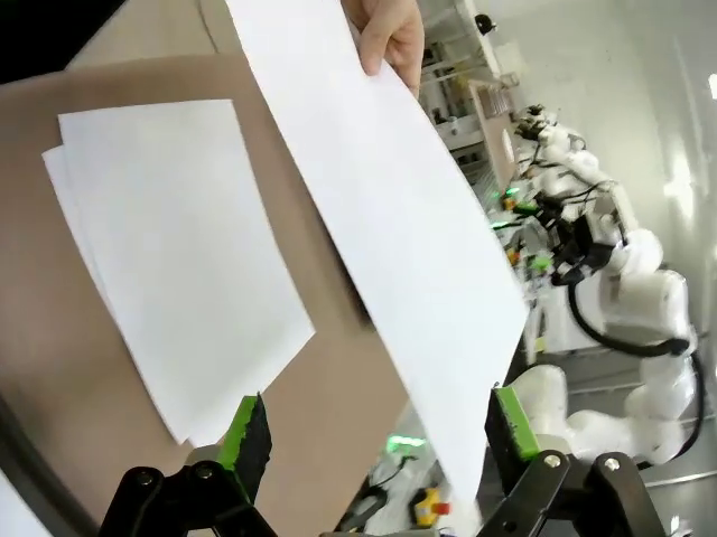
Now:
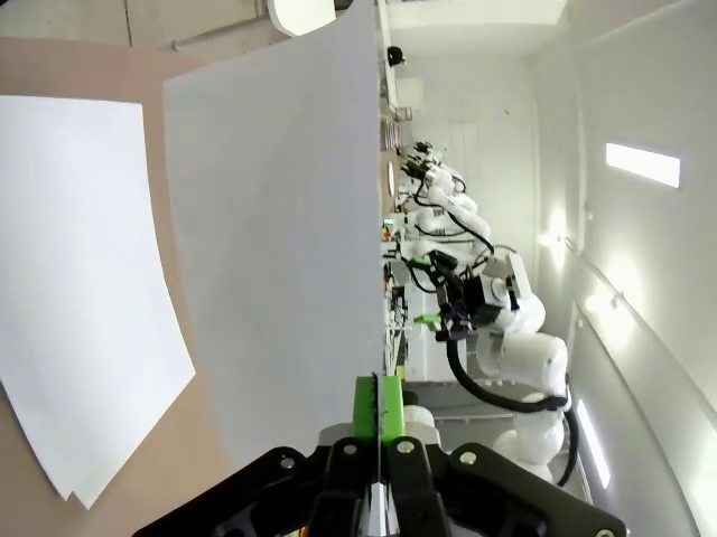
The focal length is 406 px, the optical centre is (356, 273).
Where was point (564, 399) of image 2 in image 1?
[686, 342]
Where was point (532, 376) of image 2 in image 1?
[652, 317]
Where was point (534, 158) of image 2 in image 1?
[646, 105]
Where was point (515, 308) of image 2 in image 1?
[626, 243]
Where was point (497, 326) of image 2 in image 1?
[612, 267]
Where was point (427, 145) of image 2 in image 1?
[540, 108]
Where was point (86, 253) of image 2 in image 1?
[200, 227]
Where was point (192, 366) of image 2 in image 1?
[311, 326]
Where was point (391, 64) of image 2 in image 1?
[483, 32]
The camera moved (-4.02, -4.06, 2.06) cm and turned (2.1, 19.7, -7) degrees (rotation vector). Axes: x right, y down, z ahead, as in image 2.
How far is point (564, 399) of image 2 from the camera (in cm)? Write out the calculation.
Same point in image 1: (686, 342)
Lens distortion: too large to triangulate
Depth ≈ 66.7 cm
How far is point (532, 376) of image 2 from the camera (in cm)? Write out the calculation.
Same point in image 1: (652, 317)
Lens distortion: too large to triangulate
Depth ≈ 64.4 cm
